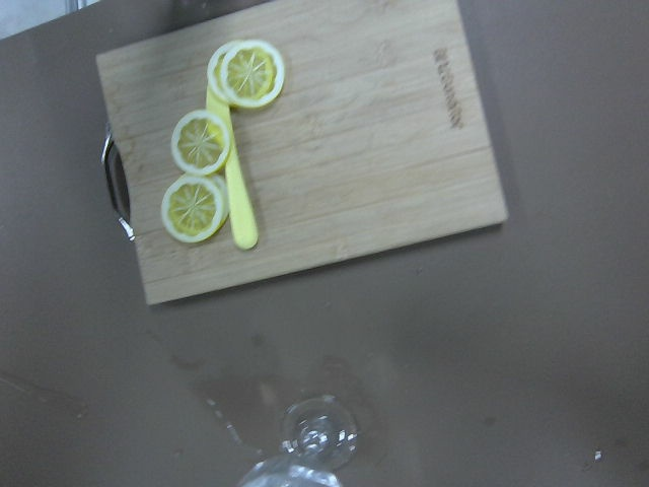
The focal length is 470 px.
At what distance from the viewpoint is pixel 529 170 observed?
40.8cm

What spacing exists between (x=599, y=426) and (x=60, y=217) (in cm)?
53.1

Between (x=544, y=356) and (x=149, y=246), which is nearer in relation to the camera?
(x=544, y=356)

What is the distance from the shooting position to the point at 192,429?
44.2cm

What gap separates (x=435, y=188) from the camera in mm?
402

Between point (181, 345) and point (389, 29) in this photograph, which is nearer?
point (389, 29)

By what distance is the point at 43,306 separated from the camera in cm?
46.2

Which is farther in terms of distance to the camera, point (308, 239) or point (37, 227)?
point (37, 227)

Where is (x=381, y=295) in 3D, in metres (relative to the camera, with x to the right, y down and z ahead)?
(0.050, 0.048, 0.422)

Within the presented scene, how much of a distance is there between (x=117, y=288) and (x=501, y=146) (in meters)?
0.380

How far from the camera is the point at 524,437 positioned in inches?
16.00

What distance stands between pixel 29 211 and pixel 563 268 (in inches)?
19.87

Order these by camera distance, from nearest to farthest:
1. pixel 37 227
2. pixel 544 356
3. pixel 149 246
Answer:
1. pixel 544 356
2. pixel 149 246
3. pixel 37 227

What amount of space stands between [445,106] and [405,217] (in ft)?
0.332

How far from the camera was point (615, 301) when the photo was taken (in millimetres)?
398

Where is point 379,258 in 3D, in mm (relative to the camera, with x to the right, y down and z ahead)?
(49, 15, 423)

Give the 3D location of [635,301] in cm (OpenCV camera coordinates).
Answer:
(26.2, 5.1, 39.6)

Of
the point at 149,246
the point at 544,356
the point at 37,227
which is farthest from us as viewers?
the point at 37,227

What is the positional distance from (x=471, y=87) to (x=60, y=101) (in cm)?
39.0

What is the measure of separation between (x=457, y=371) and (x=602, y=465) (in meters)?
0.143

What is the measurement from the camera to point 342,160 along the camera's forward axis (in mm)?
411

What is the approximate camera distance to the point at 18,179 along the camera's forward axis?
0.466 metres

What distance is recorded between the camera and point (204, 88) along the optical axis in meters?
0.425
